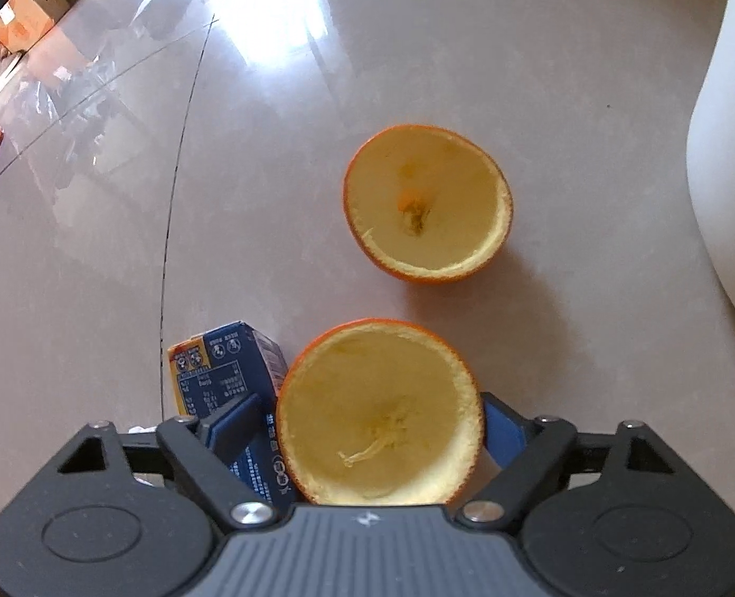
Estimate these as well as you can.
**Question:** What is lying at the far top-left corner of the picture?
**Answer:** It is an orange-brown object that looks like part of a cardboard box.

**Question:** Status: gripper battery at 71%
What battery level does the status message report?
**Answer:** 71%

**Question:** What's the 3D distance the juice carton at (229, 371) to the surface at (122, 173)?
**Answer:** 0.26 metres

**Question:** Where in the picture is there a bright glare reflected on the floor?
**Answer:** At the top, left of centre

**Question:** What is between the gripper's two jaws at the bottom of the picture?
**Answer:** A hollowed-out half of an orange peel is between the jaws.

